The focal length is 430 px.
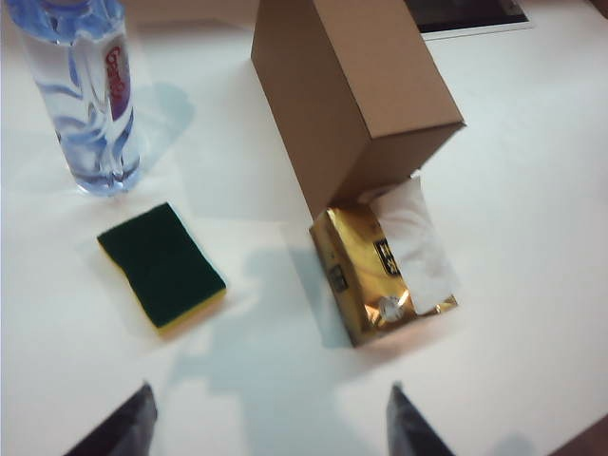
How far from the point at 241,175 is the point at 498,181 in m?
0.34

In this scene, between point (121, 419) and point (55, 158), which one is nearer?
point (121, 419)

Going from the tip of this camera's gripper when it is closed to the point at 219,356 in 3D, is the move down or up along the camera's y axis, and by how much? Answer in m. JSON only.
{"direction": "down", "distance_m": 0.080}

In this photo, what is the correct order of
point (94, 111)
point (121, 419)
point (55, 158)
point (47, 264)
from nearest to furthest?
point (121, 419)
point (94, 111)
point (47, 264)
point (55, 158)

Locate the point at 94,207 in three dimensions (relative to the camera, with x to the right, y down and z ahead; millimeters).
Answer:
(-210, -21, 418)

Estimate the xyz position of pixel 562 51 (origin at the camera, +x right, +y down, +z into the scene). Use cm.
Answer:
(42.8, -30.3, 73.9)

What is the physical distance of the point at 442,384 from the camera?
0.45 metres

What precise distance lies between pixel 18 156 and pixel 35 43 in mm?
212

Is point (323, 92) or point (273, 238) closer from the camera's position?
point (323, 92)

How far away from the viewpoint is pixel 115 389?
367mm

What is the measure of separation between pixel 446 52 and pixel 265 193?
0.38m

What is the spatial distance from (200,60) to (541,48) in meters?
0.56

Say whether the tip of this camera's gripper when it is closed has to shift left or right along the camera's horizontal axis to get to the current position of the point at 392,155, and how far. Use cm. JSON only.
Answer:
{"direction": "right", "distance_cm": 7.8}

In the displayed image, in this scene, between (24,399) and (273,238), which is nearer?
(24,399)

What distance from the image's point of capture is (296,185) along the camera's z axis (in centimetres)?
49.1

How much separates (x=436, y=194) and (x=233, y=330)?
0.30m

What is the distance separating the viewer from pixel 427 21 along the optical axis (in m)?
0.67

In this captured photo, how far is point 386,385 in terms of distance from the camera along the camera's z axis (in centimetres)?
43.4

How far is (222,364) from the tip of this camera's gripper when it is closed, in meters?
0.32

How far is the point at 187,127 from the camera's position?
1.572 ft

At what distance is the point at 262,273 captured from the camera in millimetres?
442

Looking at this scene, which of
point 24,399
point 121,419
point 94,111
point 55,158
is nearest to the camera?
point 121,419

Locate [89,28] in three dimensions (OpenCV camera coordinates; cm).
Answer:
(-12.9, -11.6, 25.0)

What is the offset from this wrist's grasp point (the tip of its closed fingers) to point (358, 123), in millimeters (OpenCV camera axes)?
(45, -120, 241)

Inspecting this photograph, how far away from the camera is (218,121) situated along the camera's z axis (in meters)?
0.49

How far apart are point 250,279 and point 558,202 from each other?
17.43 inches

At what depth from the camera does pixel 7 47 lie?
1.490 feet
